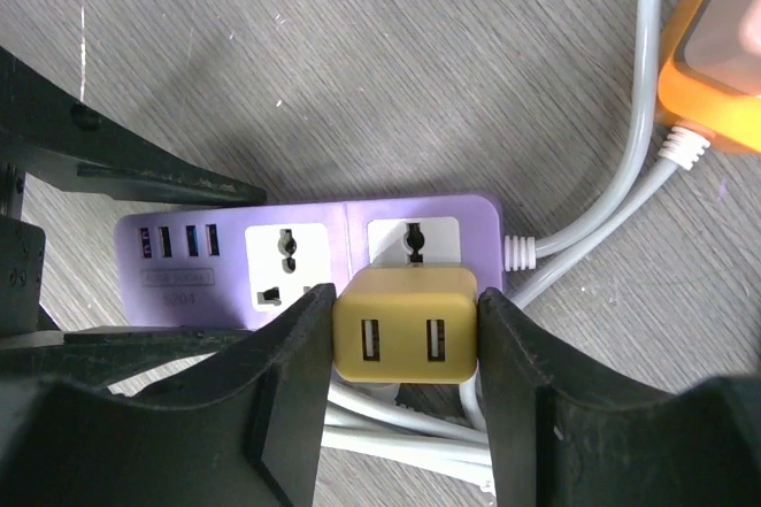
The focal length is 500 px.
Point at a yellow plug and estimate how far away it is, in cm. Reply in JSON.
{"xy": [404, 312], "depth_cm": 13.1}
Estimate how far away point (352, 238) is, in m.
0.18
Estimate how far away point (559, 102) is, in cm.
19.0
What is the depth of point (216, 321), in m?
0.20
